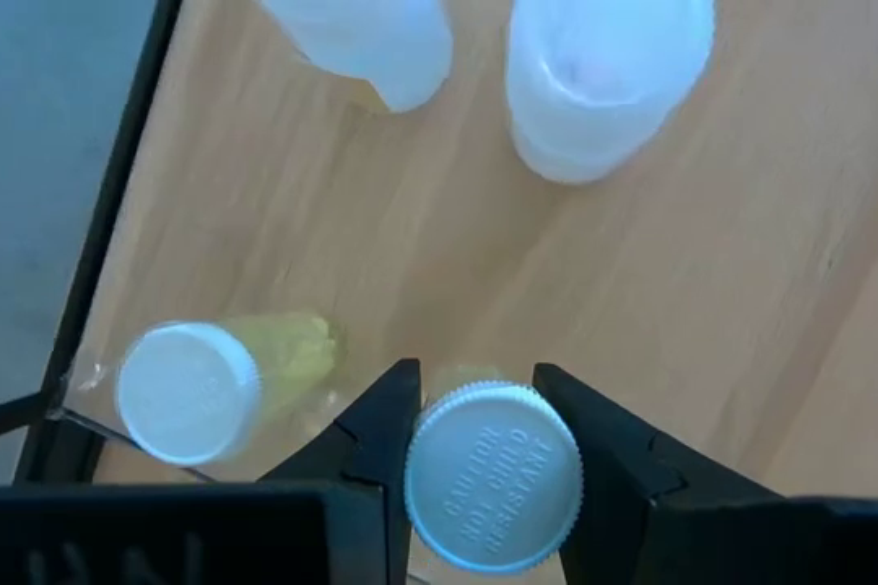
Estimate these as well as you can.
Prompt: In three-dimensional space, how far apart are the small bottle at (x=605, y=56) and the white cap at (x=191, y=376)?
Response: around 9.1 cm

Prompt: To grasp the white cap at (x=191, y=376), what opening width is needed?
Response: around 2.7 cm

